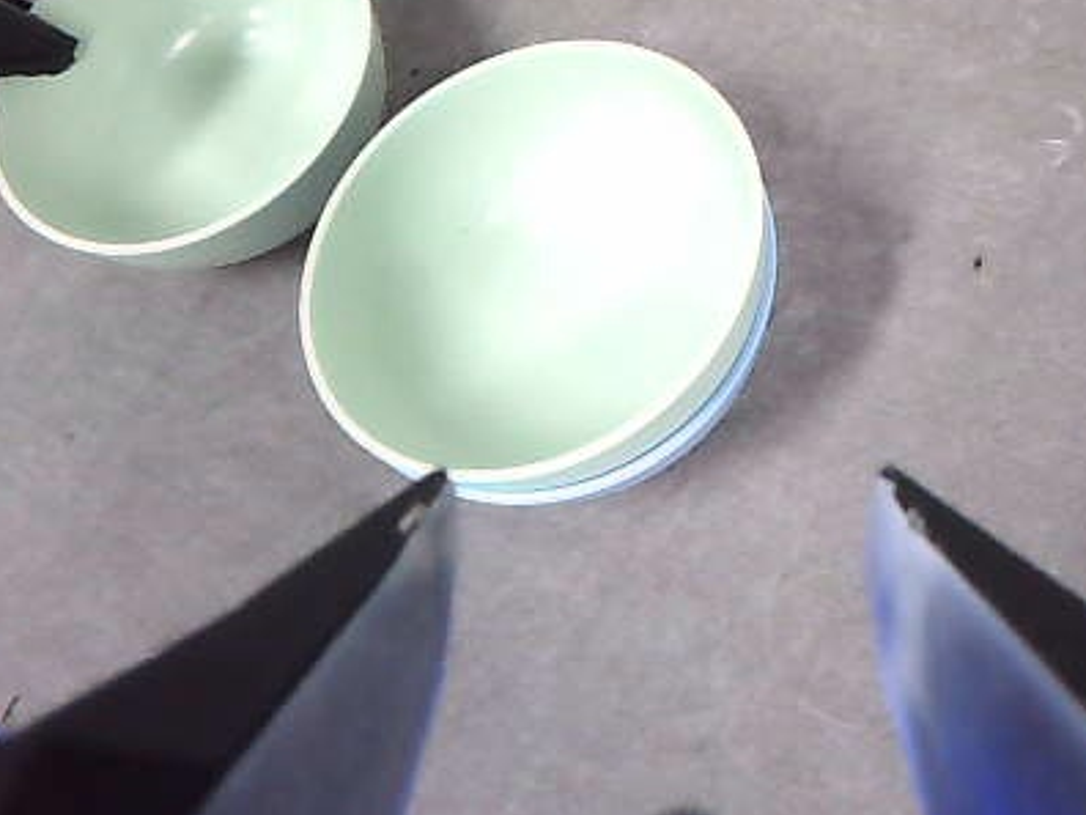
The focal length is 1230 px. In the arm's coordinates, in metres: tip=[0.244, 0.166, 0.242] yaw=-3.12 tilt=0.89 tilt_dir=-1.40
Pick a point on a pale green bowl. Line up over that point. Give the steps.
Pale green bowl: at (209, 116)
Where the gripper would land: (800, 768)
Gap right in the picture: about -0.211 m
Gap up in the picture: about 0.229 m
Picture right, in the arm's axes = (cos(yaw), sin(yaw)) = (cos(-3.12), sin(-3.12)) = (-1.000, -0.022)
Picture up, in the arm's axes = (-sin(yaw), cos(yaw)) = (0.022, -1.000)
Move = gap right * picture right + gap up * picture up = -0.211 * (-1.000, -0.022) + 0.229 * (0.022, -1.000) = (0.216, -0.224) m
New position = tip + move = (0.244, 0.166) + (0.216, -0.224) = (0.460, -0.058) m
Distance to move = sqrt(0.216^2 + (-0.224)^2) = 0.311 m
Lined up before moving (within 0.02 m)? 0.311 >= 0.02, so no
